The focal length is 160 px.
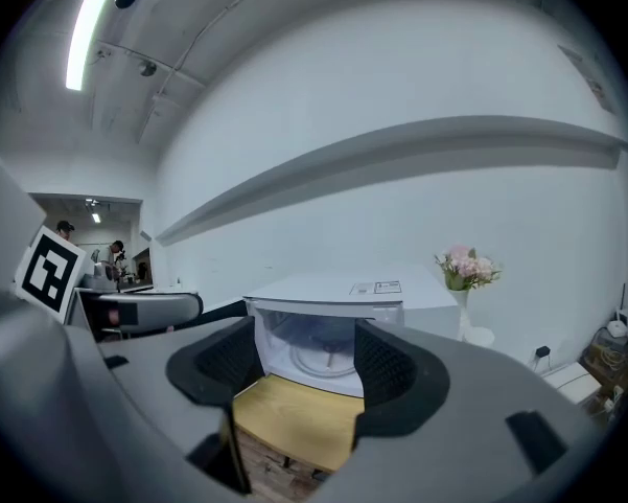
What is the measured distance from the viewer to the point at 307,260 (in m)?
0.824

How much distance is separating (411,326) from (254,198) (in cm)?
103.8

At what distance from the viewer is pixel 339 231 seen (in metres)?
0.744

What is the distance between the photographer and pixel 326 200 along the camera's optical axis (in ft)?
2.487

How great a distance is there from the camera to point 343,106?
519 millimetres

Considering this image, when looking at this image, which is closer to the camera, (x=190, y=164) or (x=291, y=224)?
(x=291, y=224)

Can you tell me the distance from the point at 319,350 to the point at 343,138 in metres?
0.753

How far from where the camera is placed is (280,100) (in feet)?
2.116

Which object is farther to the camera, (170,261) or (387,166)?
(170,261)

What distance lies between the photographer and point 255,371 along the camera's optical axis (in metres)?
0.346

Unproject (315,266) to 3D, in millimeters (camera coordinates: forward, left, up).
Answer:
(807, -6, -75)

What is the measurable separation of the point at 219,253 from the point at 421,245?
1.344 meters

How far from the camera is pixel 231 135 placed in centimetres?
82.2

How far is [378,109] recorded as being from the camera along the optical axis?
1.524 ft

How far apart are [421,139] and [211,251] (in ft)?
5.276

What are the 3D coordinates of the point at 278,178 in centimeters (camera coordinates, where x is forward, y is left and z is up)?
(81.6, 19.7, 41.0)

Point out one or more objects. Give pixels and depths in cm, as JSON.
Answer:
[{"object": "plate", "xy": [322, 362], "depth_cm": 36.9}]

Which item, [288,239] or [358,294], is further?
[288,239]
